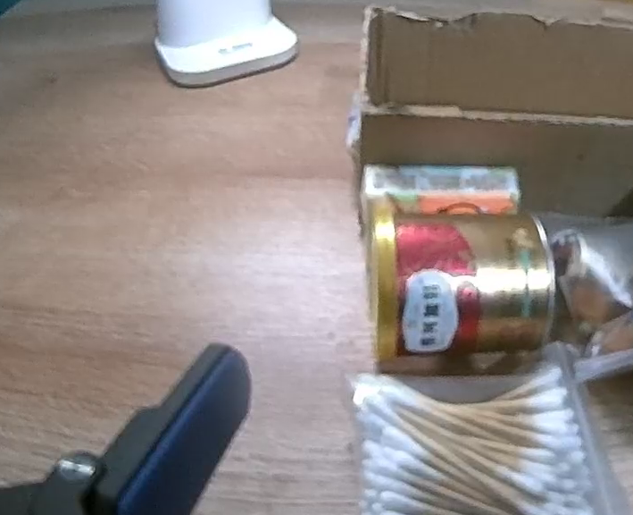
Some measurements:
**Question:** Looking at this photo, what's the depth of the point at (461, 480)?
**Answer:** 15 cm

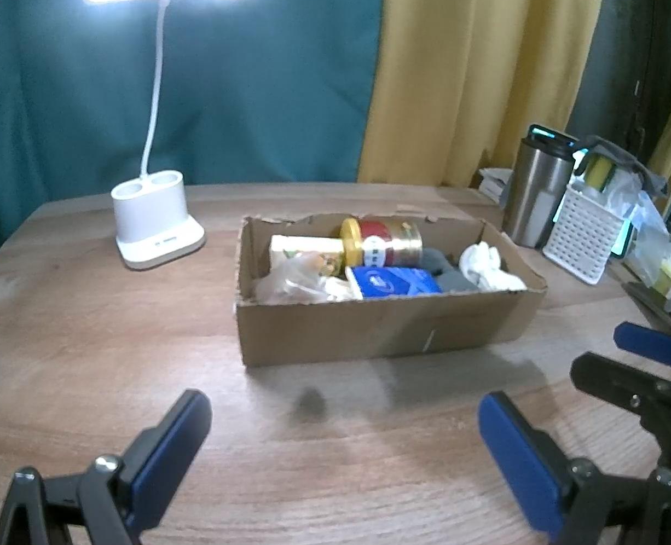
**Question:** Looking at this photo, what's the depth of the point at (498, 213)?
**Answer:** 54 cm

